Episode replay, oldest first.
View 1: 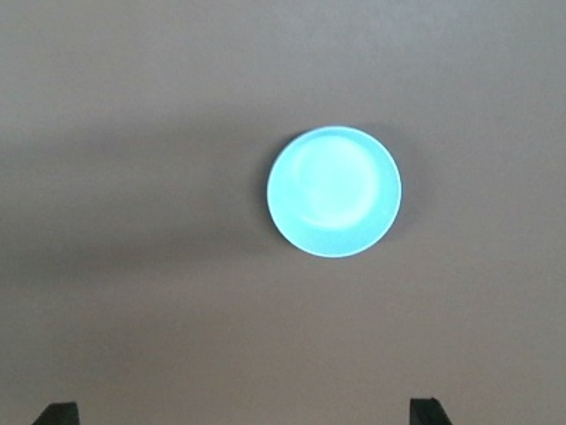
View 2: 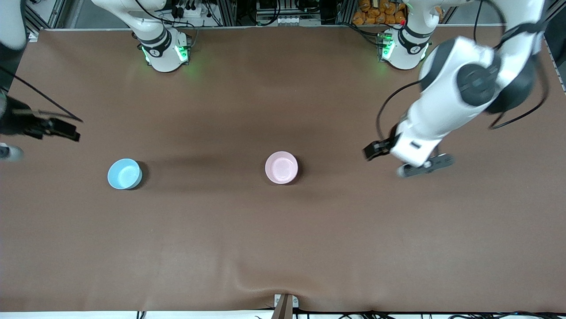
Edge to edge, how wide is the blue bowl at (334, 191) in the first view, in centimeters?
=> about 12.7 centimeters
